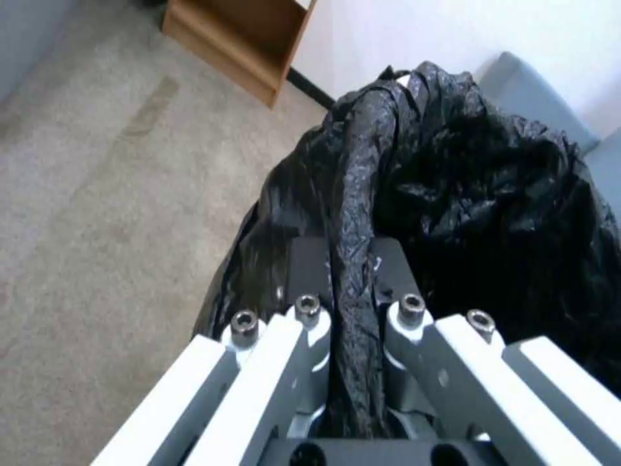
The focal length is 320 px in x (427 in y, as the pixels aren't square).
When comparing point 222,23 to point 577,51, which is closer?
point 222,23

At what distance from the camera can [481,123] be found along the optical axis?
175 millimetres

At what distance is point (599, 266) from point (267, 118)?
0.98m

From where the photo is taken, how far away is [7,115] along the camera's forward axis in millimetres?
516

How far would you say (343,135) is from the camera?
126 mm

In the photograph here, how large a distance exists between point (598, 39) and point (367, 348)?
1.90 m

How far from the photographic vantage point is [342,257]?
0.09 meters

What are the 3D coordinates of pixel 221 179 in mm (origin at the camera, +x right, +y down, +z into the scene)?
(-210, -92, 741)

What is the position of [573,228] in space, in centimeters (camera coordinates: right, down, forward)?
(16.1, -0.1, 19.2)

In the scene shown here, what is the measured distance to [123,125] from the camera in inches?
25.83

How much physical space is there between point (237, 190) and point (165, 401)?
714mm

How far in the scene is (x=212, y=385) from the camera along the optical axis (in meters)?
0.07

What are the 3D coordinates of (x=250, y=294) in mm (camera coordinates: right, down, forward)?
(-23, 18, 120)

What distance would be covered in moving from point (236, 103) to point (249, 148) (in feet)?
0.61

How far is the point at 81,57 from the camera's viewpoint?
0.70 meters

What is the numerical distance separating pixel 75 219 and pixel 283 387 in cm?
55.5

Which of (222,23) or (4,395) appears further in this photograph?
(222,23)

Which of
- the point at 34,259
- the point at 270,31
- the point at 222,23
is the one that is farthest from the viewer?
the point at 270,31

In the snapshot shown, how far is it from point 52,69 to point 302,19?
2.307 ft

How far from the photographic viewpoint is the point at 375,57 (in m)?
1.37

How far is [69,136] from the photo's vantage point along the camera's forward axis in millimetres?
563

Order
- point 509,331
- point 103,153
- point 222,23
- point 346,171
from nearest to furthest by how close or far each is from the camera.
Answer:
point 346,171 < point 509,331 < point 103,153 < point 222,23

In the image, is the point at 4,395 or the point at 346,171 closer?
the point at 346,171
